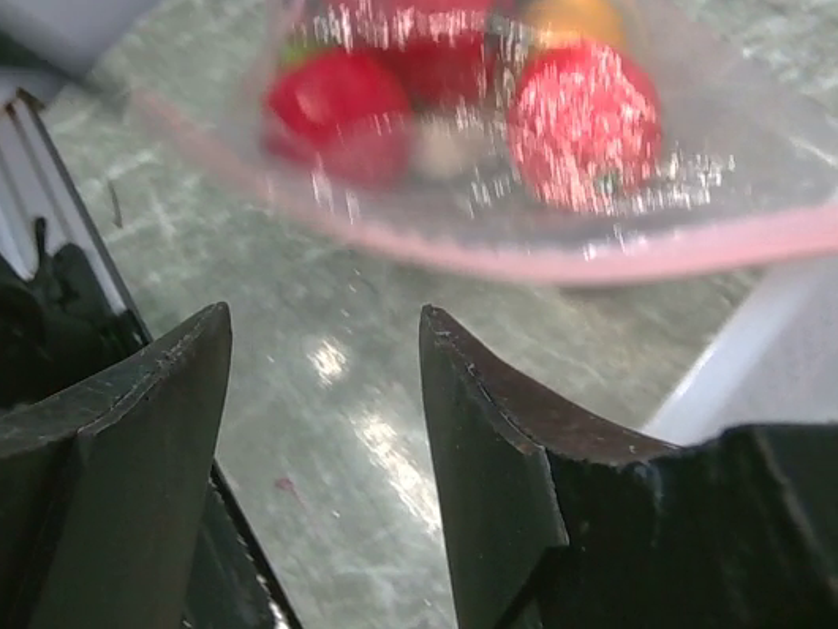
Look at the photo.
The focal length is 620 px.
Say how far the red food at (582,116) is from the bag at (470,100). Answer in a sentence.
The segment joining the red food at (582,116) and the bag at (470,100) has a length of 4.9 centimeters.
Hey, how wide's the red food at (582,116)? Answer in a sentence.
The red food at (582,116) is approximately 6.0 centimeters in width.
Work out how far the red food at (582,116) is from the camera's viewpoint. Answer in a sentence.
The camera's distance to the red food at (582,116) comes out to 25.4 centimeters.
